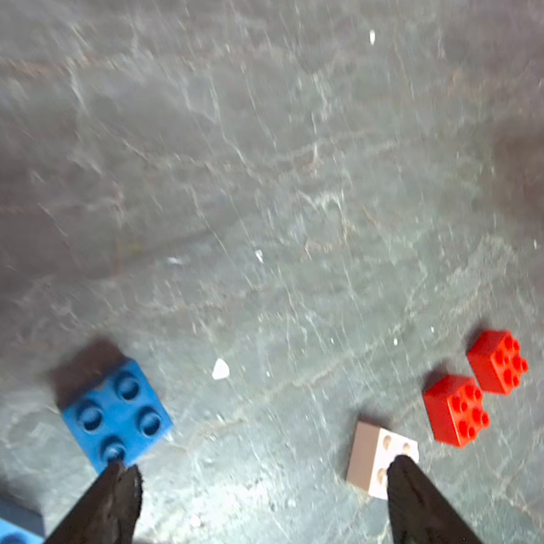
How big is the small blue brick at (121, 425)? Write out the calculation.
Real span ≈ 3.2 cm
Edge pixels: (96, 386), (142, 456)
Apparent span = √((142 − 96)² + (456 − 386)²) = 84 px
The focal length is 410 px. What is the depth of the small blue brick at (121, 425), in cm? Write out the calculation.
Depth = focal length × real span ÷ apparent span = 410 × 3.2 ÷ 84 = 15.6 cm
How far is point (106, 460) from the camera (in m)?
0.153
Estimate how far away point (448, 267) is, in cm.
30.8
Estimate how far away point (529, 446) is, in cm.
33.2
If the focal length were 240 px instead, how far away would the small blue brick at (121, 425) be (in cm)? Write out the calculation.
Depth = focal length × real span ÷ apparent span = 240 × 3.2 ÷ 84 = 9.1 cm
